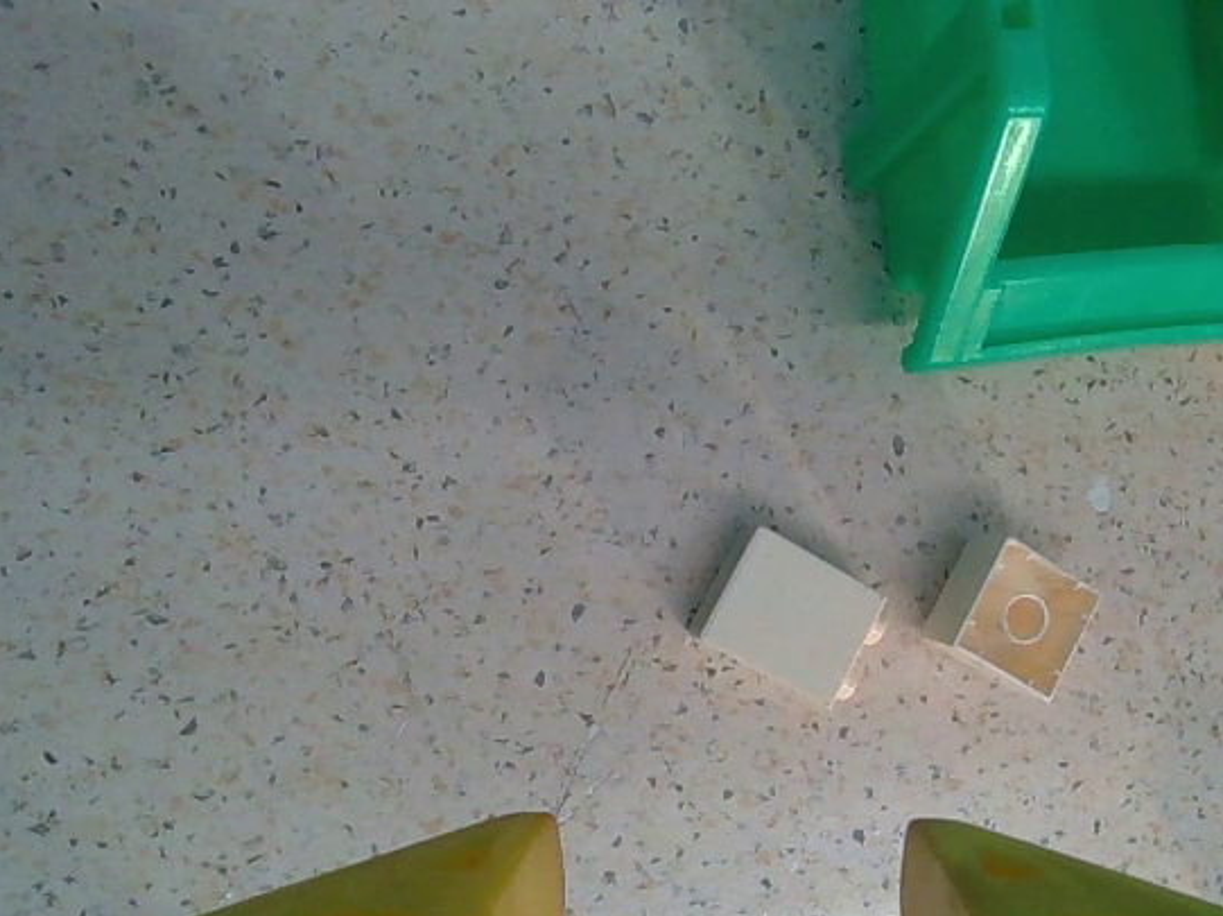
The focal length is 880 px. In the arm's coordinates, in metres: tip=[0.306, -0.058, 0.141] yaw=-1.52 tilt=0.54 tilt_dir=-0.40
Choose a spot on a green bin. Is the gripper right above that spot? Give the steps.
Green bin: pixel (1097, 175)
Going straight down, the gripper lands at: (602, 683)
Error right in the image ~ 0.137 m
Error up in the image ~ 0.137 m
Image right, in the arm's axes = (cos(yaw), sin(yaw)) = (cos(-1.52), sin(-1.52)) = (0.051, -0.999)
Image up, in the arm's axes = (-sin(yaw), cos(yaw)) = (0.999, 0.051)
Move = error right * image right + error up * image up = 0.137 * (0.051, -0.999) + 0.137 * (0.999, 0.051) = (0.144, -0.130) m
Target = tip + move = (0.306, -0.058) + (0.144, -0.130) = (0.450, -0.188) m
Distance to move = sqrt(0.144**2 + (-0.130)**2) = 0.194 m
Lined up (within 0.02 m)? 0.194 >= 0.02, so no
